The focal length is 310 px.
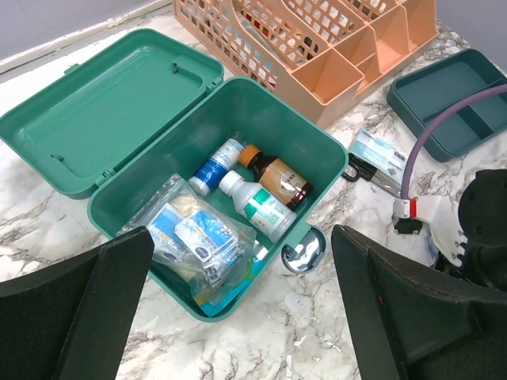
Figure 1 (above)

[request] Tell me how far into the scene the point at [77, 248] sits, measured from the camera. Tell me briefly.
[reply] 0.37 m from the camera.
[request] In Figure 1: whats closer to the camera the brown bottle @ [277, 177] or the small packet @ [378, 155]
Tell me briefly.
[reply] The brown bottle sits closer.
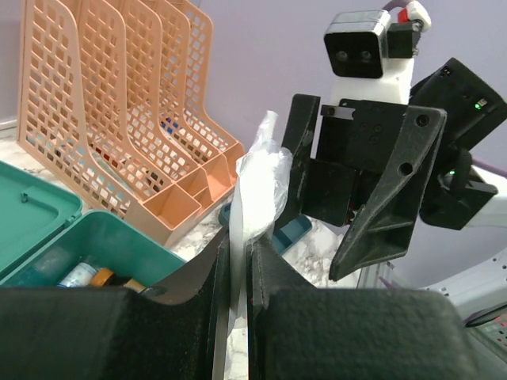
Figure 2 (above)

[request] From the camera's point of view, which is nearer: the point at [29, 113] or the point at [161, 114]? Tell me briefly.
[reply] The nearer one is the point at [29, 113].
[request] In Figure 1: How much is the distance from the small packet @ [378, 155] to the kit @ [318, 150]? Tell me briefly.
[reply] About 0.16 m.
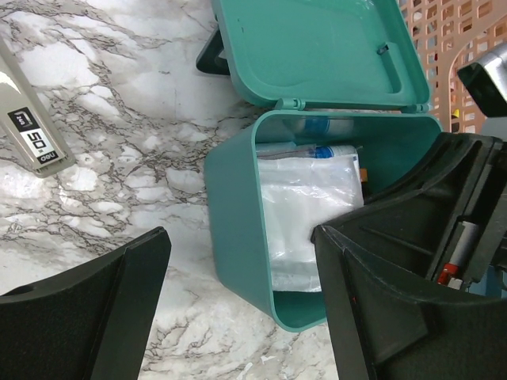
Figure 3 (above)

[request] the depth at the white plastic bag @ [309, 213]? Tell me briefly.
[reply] Looks like 0.25 m.
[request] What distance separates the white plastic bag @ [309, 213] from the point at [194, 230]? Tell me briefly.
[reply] My estimate is 0.12 m.
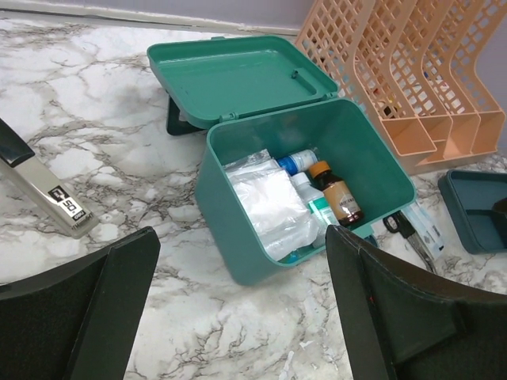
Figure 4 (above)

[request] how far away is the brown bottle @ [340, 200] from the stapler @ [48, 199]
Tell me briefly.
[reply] The distance is about 0.34 m.
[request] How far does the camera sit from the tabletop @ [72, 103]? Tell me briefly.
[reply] That's 0.41 m.
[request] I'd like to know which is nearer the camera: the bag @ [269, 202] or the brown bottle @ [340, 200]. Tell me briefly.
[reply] The bag is closer to the camera.
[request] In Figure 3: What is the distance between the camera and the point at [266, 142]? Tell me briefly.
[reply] The camera is 0.30 m from the point at [266, 142].
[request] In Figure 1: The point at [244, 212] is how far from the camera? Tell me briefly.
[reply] I'd say 0.37 m.
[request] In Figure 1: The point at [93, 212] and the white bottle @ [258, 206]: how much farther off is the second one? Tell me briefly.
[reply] That's about 0.10 m.
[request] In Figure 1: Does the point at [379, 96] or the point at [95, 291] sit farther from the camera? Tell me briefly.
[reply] The point at [379, 96] lies farther out.
